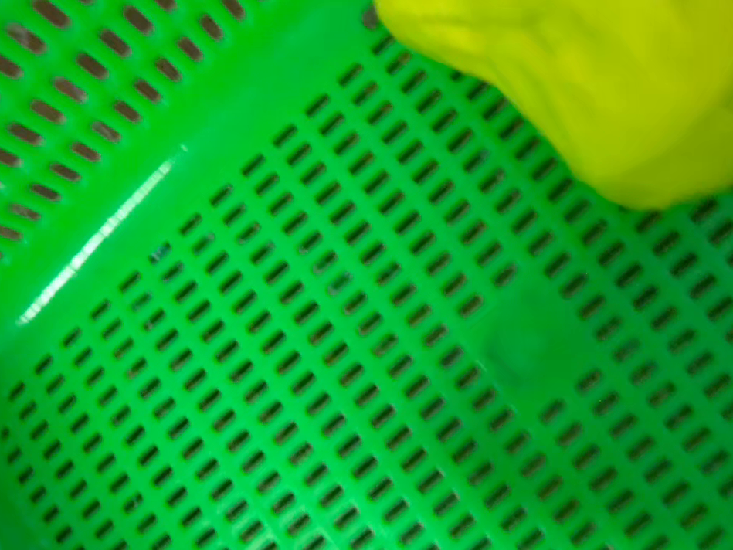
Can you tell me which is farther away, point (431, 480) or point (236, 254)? Point (236, 254).
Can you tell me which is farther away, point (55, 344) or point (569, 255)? Point (55, 344).
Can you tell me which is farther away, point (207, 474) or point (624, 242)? Point (207, 474).
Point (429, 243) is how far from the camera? About 14.8 centimeters.
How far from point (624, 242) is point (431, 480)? About 8.0 centimeters.
